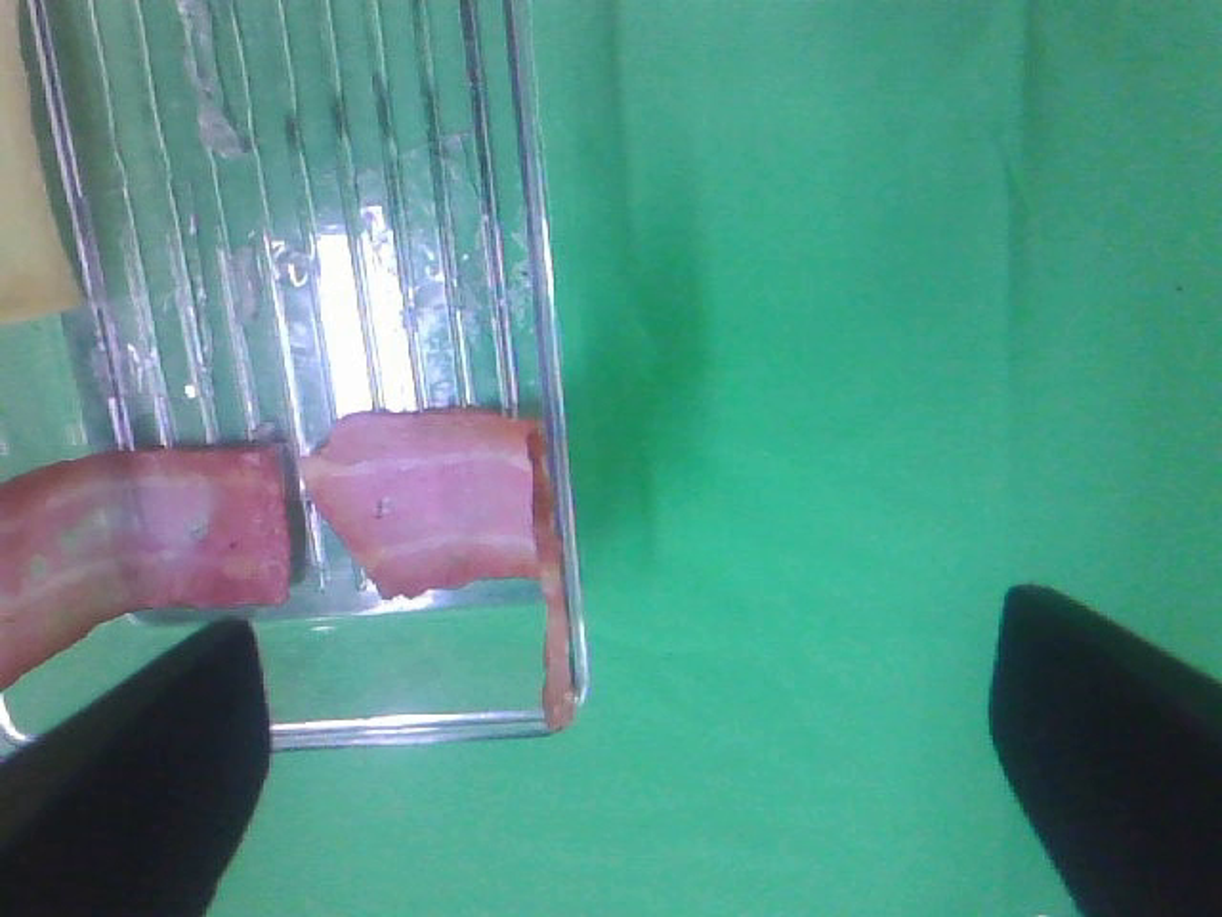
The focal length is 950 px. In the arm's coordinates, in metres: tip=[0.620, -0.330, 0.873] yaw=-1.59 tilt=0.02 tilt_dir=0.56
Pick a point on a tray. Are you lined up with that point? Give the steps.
Tray: pixel (308, 195)
Going straight down, the gripper lands at: (607, 377)
Gap right in the image ≈ -0.072 m
Gap up in the image ≈ 0.043 m
Image right, in the arm's axes = (cos(yaw), sin(yaw)) = (cos(-1.59), sin(-1.59)) = (-0.019, -1.000)
Image up, in the arm's axes = (-sin(yaw), cos(yaw)) = (1.000, -0.019)
Move = gap right × image right + gap up × image up = -0.072 × (-0.019, -1.000) + 0.043 × (1.000, -0.019) = (0.044, 0.071) m
New position = tip + move = (0.620, -0.330) + (0.044, 0.071) = (0.664, -0.259) m
Length of the move = √(0.044² + 0.071²) = 0.084 m
Lined up (within 0.02 m)? 0.084 ≥ 0.02, so no
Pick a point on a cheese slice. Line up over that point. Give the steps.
Cheese slice: pixel (35, 272)
Going straight down, the gripper lands at: (607, 377)
Gap right in the image ≈ -0.133 m
Gap up in the image ≈ 0.025 m
Image right, in the arm's axes = (cos(yaw), sin(yaw)) = (cos(-1.59), sin(-1.59)) = (-0.019, -1.000)
Image up, in the arm's axes = (-sin(yaw), cos(yaw)) = (1.000, -0.019)
Move = gap right × image right + gap up × image up = -0.133 × (-0.019, -1.000) + 0.025 × (1.000, -0.019) = (0.028, 0.133) m
New position = tip + move = (0.620, -0.330) + (0.028, 0.133) = (0.648, -0.197) m
Length of the move = √(0.028² + 0.133²) = 0.136 m
Already lined up (within 0.02 m)? 0.136 ≥ 0.02, so no
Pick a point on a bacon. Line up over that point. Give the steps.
Bacon: pixel (111, 533)
Going straight down, the gripper lands at: (607, 377)
Gap right in the image ≈ -0.123 m
Gap up in the image ≈ -0.039 m
Image right, in the arm's axes = (cos(yaw), sin(yaw)) = (cos(-1.59), sin(-1.59)) = (-0.019, -1.000)
Image up, in the arm's axes = (-sin(yaw), cos(yaw)) = (1.000, -0.019)
Move = gap right × image right + gap up × image up = -0.123 × (-0.019, -1.000) + (-0.039) × (1.000, -0.019) = (-0.037, 0.124) m
New position = tip + move = (0.620, -0.330) + (-0.037, 0.124) = (0.583, -0.206) m
Length of the move = √((-0.037)² + 0.124²) = 0.129 m
Already lined up (within 0.02 m)? 0.129 ≥ 0.02, so no
